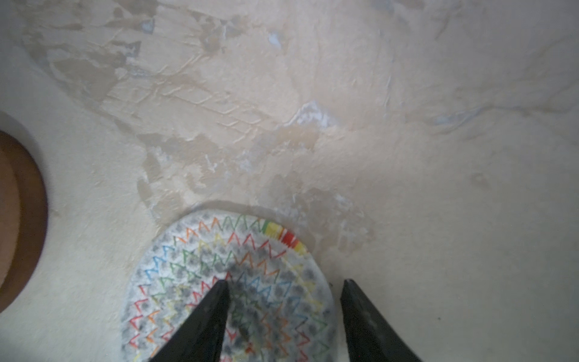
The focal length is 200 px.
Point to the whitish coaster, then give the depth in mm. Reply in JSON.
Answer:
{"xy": [205, 256], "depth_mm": 100}

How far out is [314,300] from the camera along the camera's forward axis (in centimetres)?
9.4

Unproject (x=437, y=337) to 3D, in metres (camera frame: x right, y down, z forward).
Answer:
(0.071, 0.070, 0.096)

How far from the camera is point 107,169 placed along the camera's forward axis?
0.11 metres

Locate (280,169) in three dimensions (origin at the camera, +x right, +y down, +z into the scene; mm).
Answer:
(-3, -4, 108)

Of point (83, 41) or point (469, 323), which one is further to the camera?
point (83, 41)

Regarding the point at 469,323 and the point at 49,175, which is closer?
the point at 469,323

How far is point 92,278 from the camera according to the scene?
0.11 meters

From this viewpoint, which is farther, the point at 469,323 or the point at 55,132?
the point at 55,132

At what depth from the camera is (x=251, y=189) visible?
0.11 m

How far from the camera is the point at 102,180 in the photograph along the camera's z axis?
114 mm

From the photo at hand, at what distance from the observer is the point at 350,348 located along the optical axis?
85 millimetres

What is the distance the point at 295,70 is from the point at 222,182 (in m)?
0.07

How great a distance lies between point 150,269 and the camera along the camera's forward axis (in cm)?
10.1

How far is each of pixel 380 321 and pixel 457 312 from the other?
0.191 feet

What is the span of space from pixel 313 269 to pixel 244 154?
64 millimetres

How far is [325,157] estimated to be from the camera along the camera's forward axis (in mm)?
107

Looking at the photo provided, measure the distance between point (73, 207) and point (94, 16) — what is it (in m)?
0.11
